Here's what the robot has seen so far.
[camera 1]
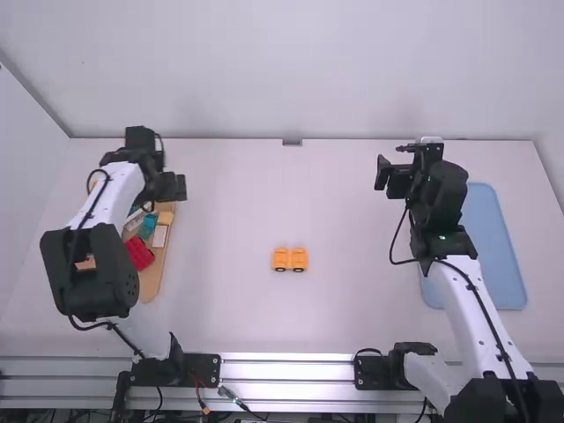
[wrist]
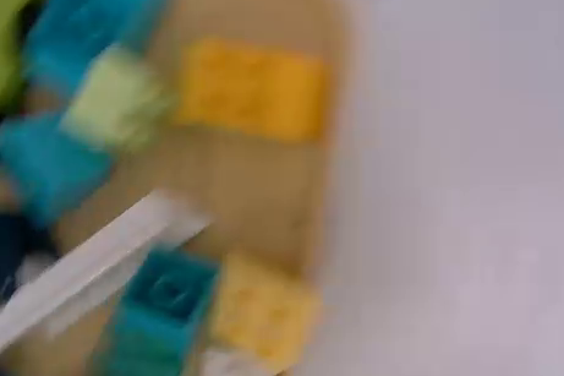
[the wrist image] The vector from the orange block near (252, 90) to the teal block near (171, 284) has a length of 88 mm.
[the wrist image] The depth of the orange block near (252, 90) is 190 mm.
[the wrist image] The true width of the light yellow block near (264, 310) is 44 mm.
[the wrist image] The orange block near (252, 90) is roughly 35 mm across.
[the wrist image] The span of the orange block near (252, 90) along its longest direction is 62 mm.
